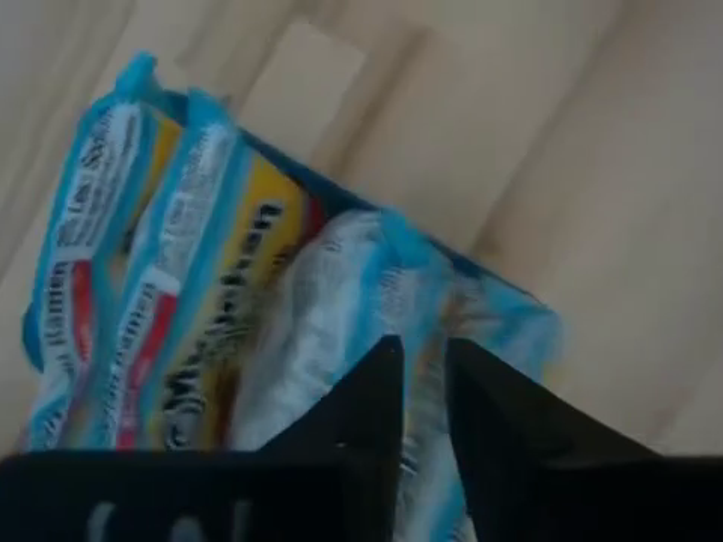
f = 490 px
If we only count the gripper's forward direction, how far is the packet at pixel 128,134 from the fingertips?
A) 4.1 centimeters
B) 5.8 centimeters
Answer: A
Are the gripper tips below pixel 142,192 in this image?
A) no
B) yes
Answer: B
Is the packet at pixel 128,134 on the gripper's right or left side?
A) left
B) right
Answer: A
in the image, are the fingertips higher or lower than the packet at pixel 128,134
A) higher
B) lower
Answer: B
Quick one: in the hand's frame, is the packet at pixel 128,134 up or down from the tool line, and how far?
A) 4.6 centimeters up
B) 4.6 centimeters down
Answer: A
